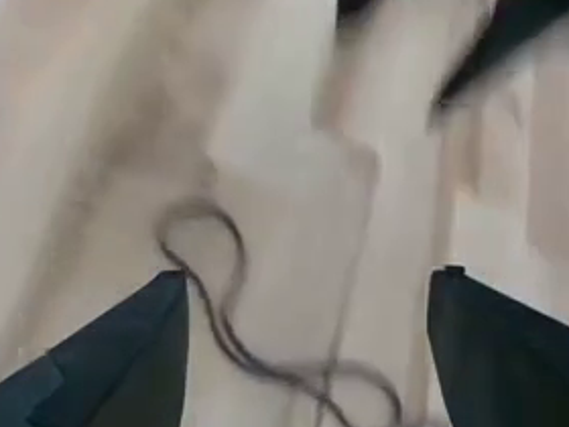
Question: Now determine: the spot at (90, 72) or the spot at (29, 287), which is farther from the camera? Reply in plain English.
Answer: The spot at (90, 72) is deeper.

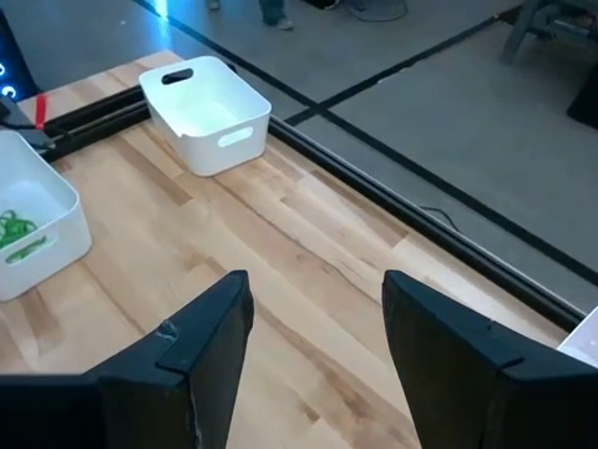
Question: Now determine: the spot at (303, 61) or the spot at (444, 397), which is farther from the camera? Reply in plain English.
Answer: The spot at (303, 61) is deeper.

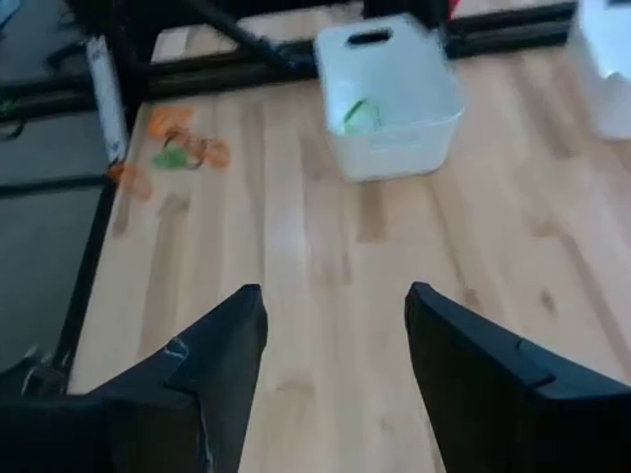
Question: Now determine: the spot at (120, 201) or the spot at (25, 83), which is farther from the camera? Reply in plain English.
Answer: The spot at (25, 83) is deeper.

